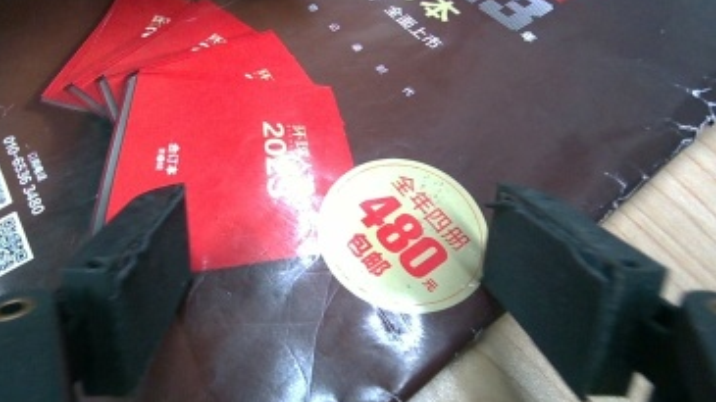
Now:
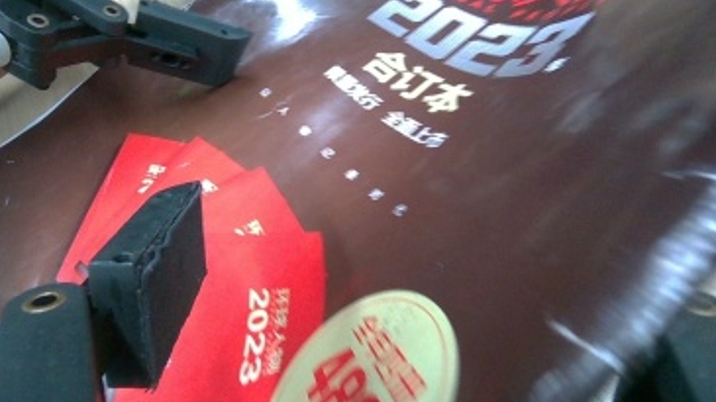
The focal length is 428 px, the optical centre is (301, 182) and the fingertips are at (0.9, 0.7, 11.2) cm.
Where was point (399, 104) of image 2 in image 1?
[398, 2]
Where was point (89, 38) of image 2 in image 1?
out of view
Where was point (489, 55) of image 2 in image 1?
out of view
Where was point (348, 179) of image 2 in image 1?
[354, 50]
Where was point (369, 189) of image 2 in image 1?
[375, 63]
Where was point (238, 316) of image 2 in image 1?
[252, 141]
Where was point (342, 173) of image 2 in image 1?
[349, 45]
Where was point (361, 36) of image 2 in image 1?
out of view
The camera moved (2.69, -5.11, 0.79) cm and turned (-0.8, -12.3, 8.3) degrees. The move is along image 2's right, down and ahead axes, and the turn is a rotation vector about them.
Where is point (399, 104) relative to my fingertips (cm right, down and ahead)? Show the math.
In image 1: (398, 2)
Lens distortion: small
Corrected for the turn = (398, 2) rotated by (0.8, 12.3, -8.3) degrees = (471, -38)
Shift in y = -38 - 104 = -142 px
Pixels from centre = -38 - 182 = -220 px
Depth = (focal length * move down - pixels from centre * move ahead) / shift = (428 * (-5.11) - (-220) * 0.79) / (-142) = (-2187.08 - (-173.8)) / (-142) = -2013.28 / (-142) = 14.2 cm
Right of the camera = (x - centre x) * depth / focal length = (399 - 301) * 14.2 / 428 = 3.3 cm
Down from the camera = (y - centre y) * depth / focal length = (104 - 182) * 14.2 / 428 = -2.6 cm
From the fingertips = (right, down, depth) - fingertips = (3.3, -2.6, 14.2) - (0.9, 0.7, 11.2) = (2.4, -3.3, 3.0) cm
Is that point where the fingertips would close? no
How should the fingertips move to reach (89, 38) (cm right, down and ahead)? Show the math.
In image 1: out of view, so can't triangulate
Depth ~ 13.5 cm
Right of the camera = (x - centre x) * depth / focal length = (89 - 301) * 13.5 / 428 = -6.7 cm
Down from the camera = (y - centre y) * depth / focal length = (38 - 182) * 13.5 / 428 = -4.5 cm
From the fingertips = (right, down, depth) - fingertips = (-6.7, -4.5, 13.5) - (0.9, 0.7, 11.2) = (-7.6, -5.2, 2.3) cm
Is that point where the fingertips would close? no
